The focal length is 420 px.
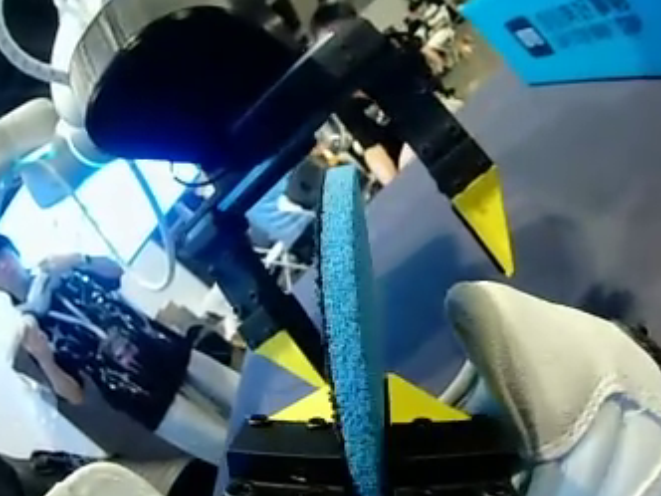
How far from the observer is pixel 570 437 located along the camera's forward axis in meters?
0.07

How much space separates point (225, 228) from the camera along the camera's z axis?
0.19 meters

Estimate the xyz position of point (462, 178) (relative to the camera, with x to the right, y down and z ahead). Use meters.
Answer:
(0.045, -0.024, 0.137)

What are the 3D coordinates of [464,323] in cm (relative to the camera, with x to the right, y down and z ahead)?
(3.1, 1.8, 9.4)

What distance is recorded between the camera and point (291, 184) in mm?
2672

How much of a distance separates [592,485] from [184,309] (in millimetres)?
4006

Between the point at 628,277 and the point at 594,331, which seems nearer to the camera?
the point at 594,331

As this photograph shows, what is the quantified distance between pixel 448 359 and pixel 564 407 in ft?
0.71

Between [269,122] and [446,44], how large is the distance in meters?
6.05

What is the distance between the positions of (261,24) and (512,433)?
0.14 m

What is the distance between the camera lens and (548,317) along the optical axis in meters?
0.09

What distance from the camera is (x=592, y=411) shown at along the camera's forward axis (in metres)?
0.07

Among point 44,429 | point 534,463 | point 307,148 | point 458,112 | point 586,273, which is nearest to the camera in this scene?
point 534,463

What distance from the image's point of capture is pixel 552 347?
0.08 meters

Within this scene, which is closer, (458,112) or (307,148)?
(307,148)

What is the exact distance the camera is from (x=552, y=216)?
0.28 m

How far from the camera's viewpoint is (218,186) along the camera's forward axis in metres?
0.19

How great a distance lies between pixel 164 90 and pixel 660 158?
28.6 cm

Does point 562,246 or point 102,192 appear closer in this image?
point 562,246

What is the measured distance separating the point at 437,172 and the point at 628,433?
0.10 meters

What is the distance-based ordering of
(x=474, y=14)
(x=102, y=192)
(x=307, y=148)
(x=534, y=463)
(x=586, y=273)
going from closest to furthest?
(x=534, y=463), (x=307, y=148), (x=586, y=273), (x=474, y=14), (x=102, y=192)

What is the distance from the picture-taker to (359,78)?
0.15 metres

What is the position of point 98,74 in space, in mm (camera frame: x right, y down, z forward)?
(-71, -50, 104)
